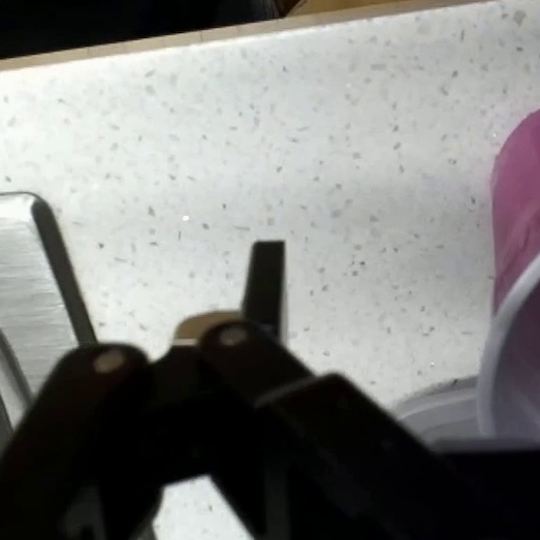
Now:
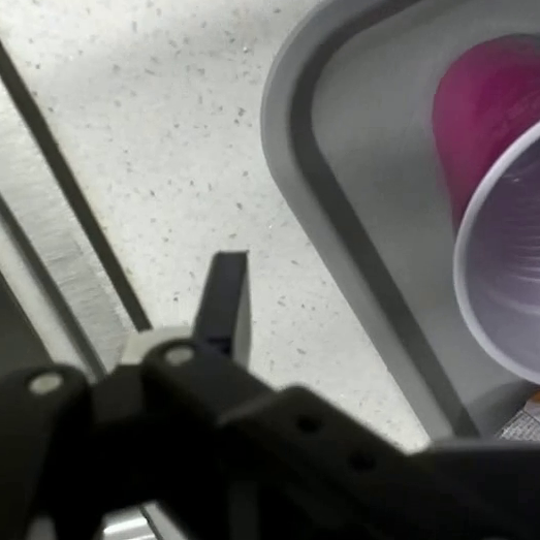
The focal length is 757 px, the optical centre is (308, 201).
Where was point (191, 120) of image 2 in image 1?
hidden
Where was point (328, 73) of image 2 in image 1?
hidden
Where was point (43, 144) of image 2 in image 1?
hidden
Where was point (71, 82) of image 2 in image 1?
hidden
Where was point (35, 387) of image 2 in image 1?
on the gripper
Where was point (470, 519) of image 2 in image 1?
on the gripper
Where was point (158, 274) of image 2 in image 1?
out of view
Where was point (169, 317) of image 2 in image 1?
out of view
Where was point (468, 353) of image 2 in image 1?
out of view
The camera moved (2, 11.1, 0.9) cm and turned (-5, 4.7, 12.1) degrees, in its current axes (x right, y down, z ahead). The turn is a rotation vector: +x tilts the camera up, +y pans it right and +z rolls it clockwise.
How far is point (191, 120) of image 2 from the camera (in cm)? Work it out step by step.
Same point in image 1: hidden, so can't triangulate
Depth ≈ 30.0 cm
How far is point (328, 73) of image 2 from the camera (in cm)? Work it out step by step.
Same point in image 1: hidden, so can't triangulate
Depth ≈ 28.5 cm
